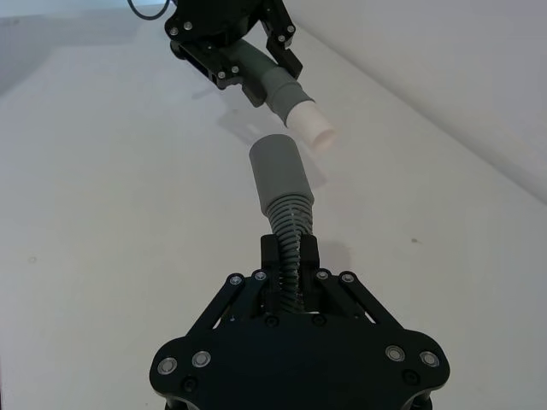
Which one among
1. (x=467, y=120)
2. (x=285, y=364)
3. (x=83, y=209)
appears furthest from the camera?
(x=467, y=120)

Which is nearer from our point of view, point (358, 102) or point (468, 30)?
point (468, 30)

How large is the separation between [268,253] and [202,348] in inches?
2.46

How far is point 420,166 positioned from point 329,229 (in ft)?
0.448

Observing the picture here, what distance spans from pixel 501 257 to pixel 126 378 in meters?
0.315

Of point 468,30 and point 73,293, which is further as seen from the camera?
point 468,30

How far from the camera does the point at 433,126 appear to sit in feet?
1.331

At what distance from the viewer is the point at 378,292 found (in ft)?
0.891

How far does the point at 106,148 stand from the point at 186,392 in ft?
1.105

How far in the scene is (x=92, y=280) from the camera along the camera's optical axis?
0.275m

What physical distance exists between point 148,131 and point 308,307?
0.310 metres

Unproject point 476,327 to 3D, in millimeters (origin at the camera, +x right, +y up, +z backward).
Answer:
(154, -94, -254)

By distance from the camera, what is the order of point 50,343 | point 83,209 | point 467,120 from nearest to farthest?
point 50,343
point 83,209
point 467,120

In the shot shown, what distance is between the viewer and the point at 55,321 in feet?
0.829

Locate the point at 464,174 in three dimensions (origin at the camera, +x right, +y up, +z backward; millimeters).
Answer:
(203, 33, -357)

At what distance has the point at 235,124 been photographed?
0.391 meters

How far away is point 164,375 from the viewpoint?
97 millimetres

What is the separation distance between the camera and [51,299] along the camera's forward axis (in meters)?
0.263

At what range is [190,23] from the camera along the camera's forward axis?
0.680 ft

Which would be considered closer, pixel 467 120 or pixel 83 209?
pixel 83 209

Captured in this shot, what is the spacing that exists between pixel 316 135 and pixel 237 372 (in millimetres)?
138

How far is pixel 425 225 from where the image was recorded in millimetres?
314

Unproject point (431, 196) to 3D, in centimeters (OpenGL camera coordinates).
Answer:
(15.7, 0.8, -33.8)
